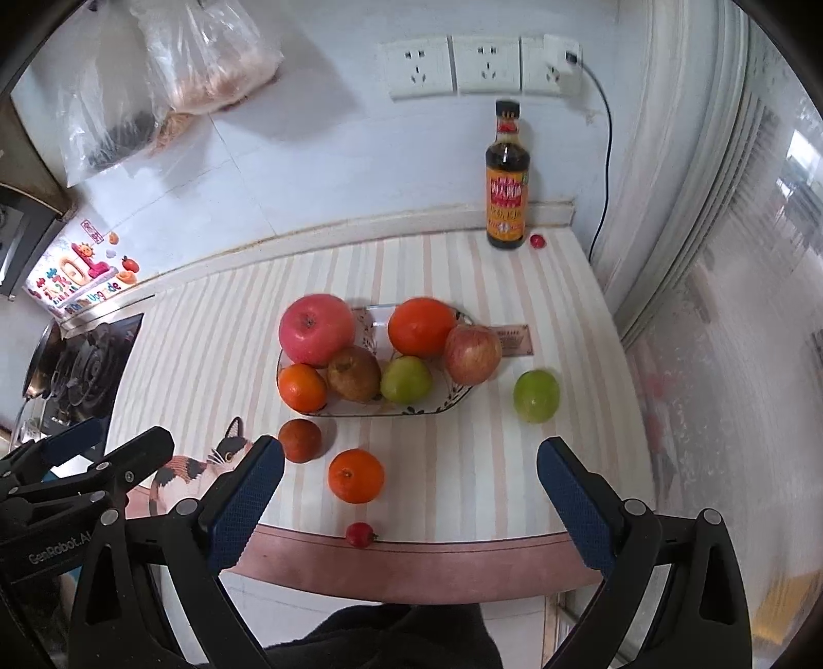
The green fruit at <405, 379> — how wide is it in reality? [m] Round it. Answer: 0.06m
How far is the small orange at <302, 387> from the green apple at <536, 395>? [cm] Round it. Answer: 26cm
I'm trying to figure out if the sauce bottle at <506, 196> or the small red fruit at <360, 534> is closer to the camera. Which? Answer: the small red fruit
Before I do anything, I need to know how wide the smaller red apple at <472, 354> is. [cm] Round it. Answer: 6cm
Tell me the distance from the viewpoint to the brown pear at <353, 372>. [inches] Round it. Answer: 14in
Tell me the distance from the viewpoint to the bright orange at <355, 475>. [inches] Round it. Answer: 12in
